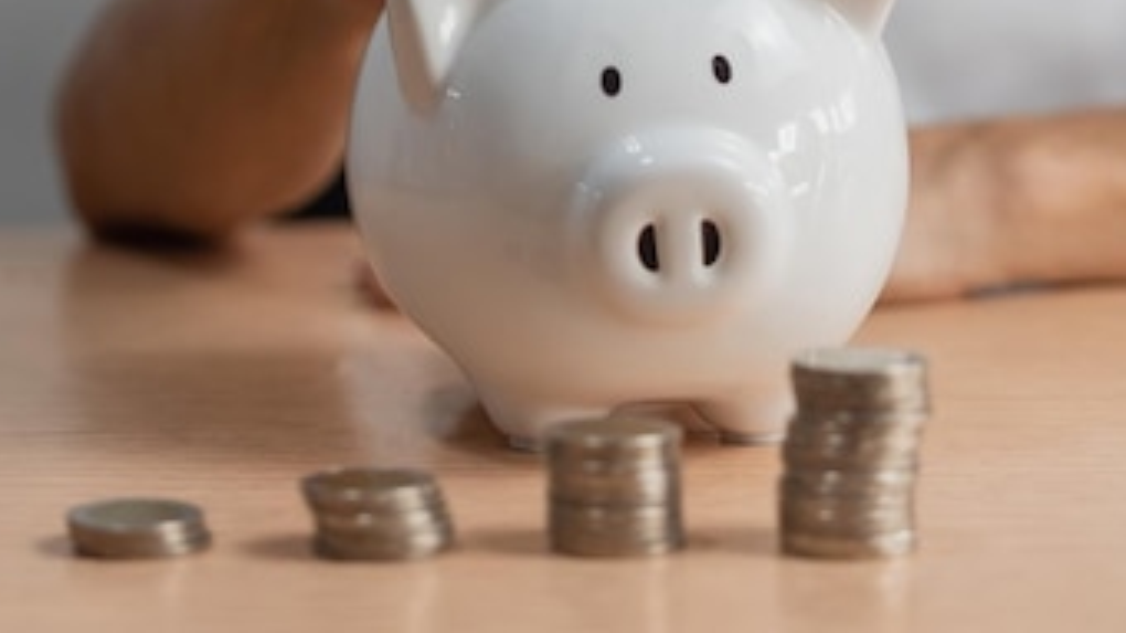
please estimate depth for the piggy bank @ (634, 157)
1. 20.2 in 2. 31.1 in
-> 2
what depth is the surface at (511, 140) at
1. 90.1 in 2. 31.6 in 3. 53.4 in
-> 2
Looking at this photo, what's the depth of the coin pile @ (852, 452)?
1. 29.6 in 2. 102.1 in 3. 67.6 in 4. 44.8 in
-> 1
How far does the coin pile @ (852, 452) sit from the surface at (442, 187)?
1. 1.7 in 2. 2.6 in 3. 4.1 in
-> 3
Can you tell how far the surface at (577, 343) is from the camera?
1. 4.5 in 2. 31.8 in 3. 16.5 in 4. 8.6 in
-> 2
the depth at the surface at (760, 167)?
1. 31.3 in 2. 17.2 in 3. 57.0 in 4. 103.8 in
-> 1
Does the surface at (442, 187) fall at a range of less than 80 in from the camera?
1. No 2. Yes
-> 2
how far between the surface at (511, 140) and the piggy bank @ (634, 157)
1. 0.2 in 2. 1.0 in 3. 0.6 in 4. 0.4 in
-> 2
